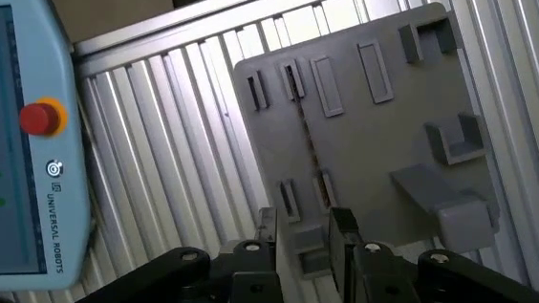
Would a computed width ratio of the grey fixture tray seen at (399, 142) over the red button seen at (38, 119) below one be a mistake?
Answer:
yes
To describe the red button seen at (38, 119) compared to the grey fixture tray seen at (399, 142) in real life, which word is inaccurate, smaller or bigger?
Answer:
bigger
